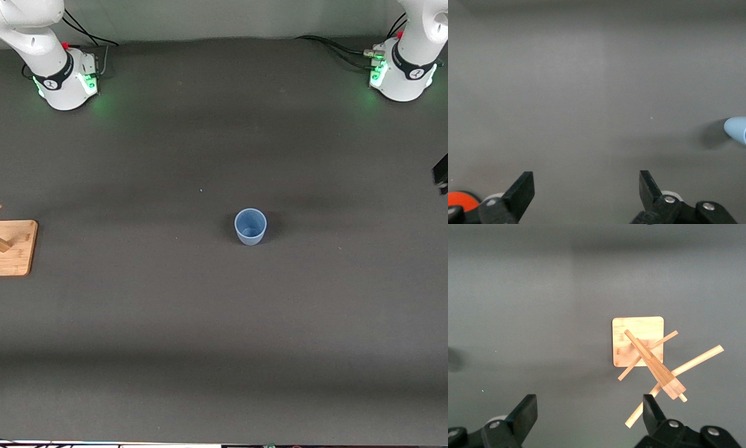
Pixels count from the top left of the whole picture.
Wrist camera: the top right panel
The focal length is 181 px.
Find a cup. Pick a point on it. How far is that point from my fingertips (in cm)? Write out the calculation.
Where the fingertips would meet: pixel (587, 182), depth ≈ 16.4 cm
Cup: pixel (737, 130), depth ≈ 47.1 cm
Ahead = object depth - fingertip depth = 47.1 - 16.4 = 30.7 cm
Right of the fingertips ≈ 37.7 cm
Down from the fingertips ≈ -1.9 cm
Straight-line distance = √(ahead² + right² + down²) = √(30.7² + 37.7² + (-1.9)²) = 48.7 cm
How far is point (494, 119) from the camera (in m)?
0.60
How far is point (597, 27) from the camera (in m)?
0.54
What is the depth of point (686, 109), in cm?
54.3
